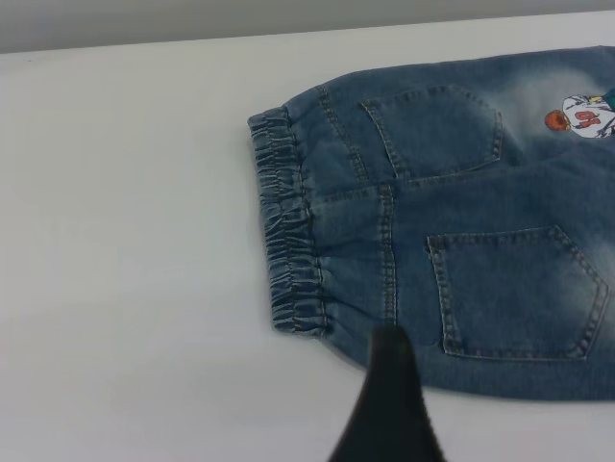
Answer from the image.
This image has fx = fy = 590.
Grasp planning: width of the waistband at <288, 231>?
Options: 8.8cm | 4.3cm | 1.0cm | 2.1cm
4.3cm
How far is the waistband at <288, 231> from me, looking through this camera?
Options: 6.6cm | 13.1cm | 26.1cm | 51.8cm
51.8cm
